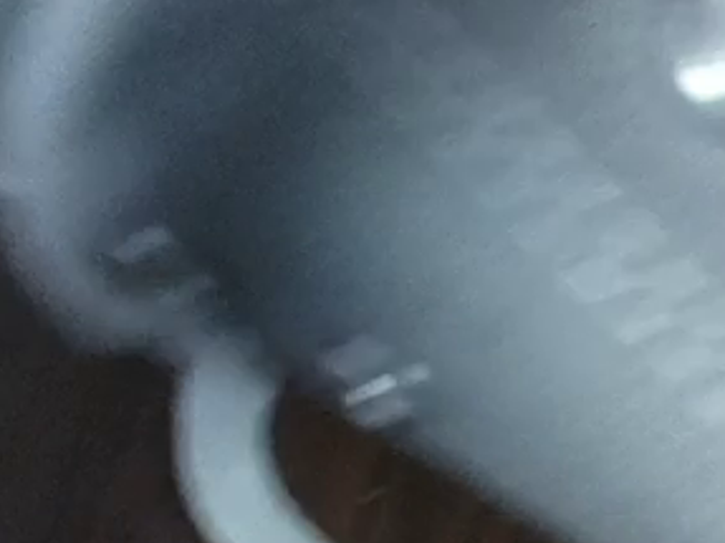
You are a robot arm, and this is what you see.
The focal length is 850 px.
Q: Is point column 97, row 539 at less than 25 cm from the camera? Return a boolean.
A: True
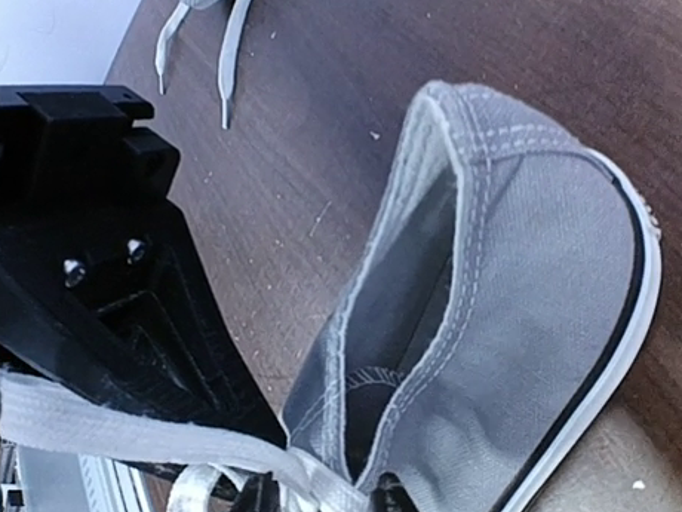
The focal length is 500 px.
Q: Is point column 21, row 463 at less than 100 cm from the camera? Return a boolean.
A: True
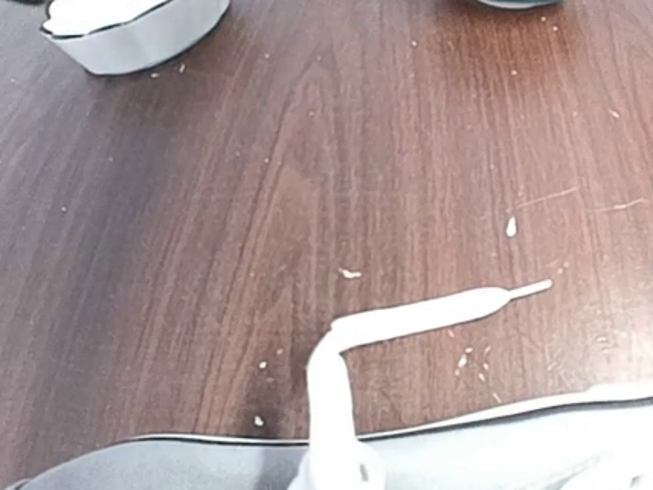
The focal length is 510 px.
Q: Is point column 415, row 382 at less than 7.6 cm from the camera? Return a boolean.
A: False
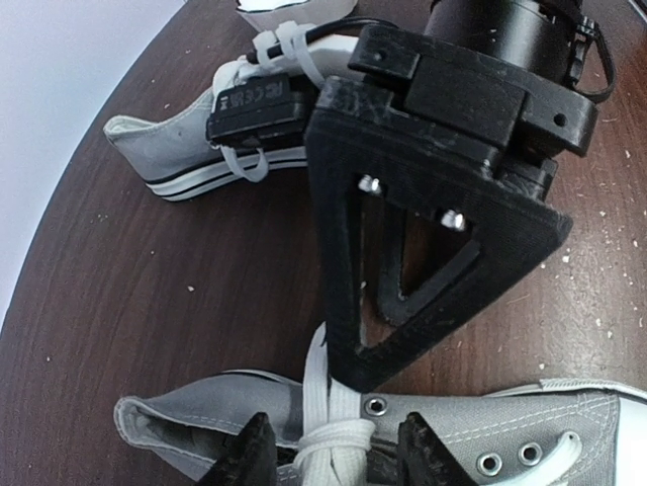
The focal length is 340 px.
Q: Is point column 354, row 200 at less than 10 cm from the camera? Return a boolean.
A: True
